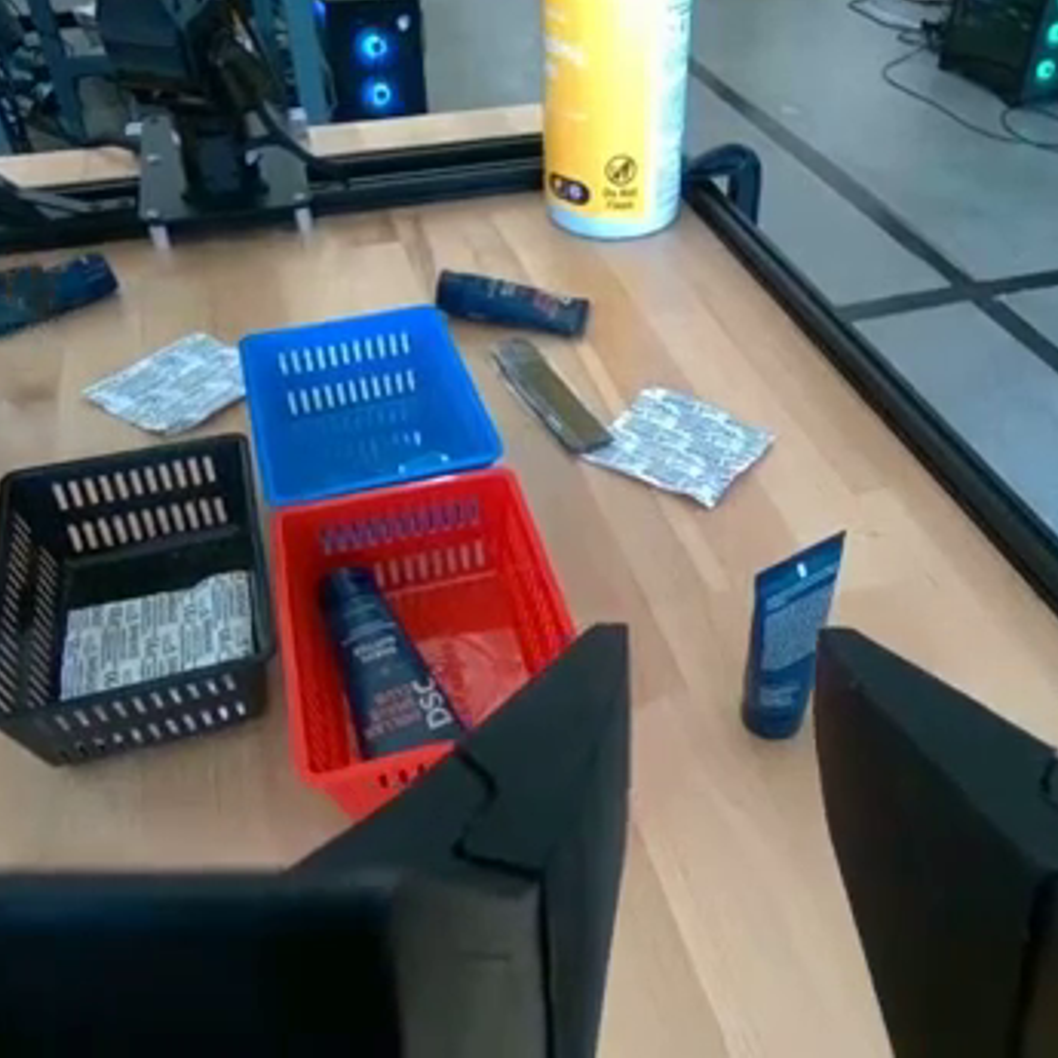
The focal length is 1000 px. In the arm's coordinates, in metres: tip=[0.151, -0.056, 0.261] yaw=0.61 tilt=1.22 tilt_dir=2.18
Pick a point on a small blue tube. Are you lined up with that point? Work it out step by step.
Small blue tube: pixel (798, 584)
Going straight down, the gripper lands: below the picture
Error right in the picture ≈ 0.054 m
Error up in the picture ≈ 0.199 m
Picture right, in the arm's axes = (cos(yaw), sin(yaw)) = (cos(0.61), sin(0.61)) = (0.820, 0.573)
Picture up, in the arm's axes = (-sin(yaw), cos(yaw)) = (-0.573, 0.820)
Move = error right * picture right + error up * picture up = 0.054 * (0.820, 0.573) + 0.199 * (-0.573, 0.820) = (-0.070, 0.194) m
New position = tip + move = (0.151, -0.056) + (-0.070, 0.194) = (0.081, 0.138) m
Length of the move = sqrt((-0.070)^2 + 0.194^2) = 0.206 m
Lined up (within 0.02 m)? 0.206 >= 0.02, so no
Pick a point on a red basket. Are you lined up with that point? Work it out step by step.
Red basket: pixel (443, 535)
Going straight down, the gripper lands: below the picture
Error right in the picture ≈ -0.102 m
Error up in the picture ≈ 0.285 m
Picture right, in the arm's axes = (cos(yaw), sin(yaw)) = (cos(0.61), sin(0.61)) = (0.820, 0.573)
Picture up, in the arm's axes = (-sin(yaw), cos(yaw)) = (-0.573, 0.820)
Move = error right * picture right + error up * picture up = -0.102 * (0.820, 0.573) + 0.285 * (-0.573, 0.820) = (-0.247, 0.175) m
New position = tip + move = (0.151, -0.056) + (-0.247, 0.175) = (-0.096, 0.119) m
Length of the move = sqrt((-0.247)^2 + 0.175^2) = 0.303 m
Lined up (within 0.02 m)? 0.303 >= 0.02, so no
